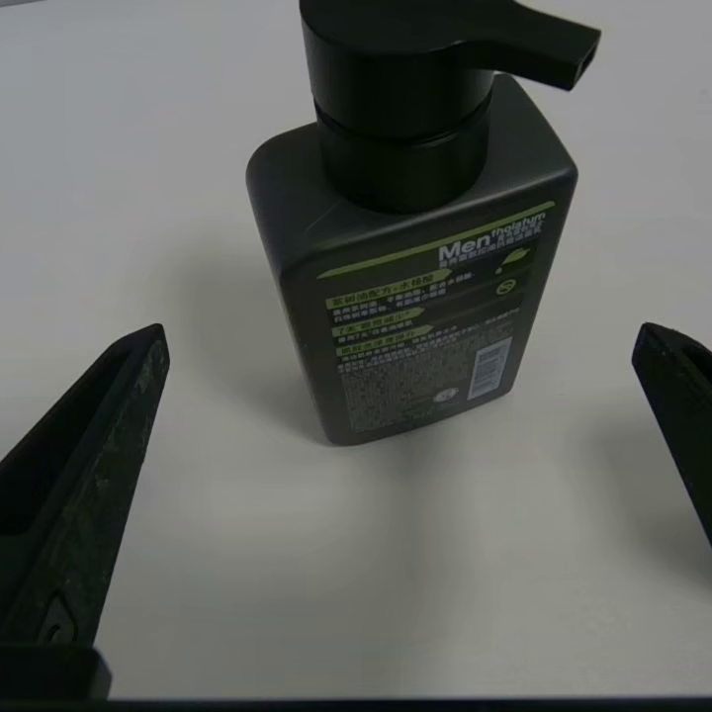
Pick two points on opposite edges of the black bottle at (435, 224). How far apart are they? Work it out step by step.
Physical size ≈ 7.0 cm
Edge pixels: (248, 169), (552, 260)
Apparent size = √((552 − 248)² + (260 − 169)²) = 317 px
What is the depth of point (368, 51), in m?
0.094
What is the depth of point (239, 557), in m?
0.196
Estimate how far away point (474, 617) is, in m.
0.182
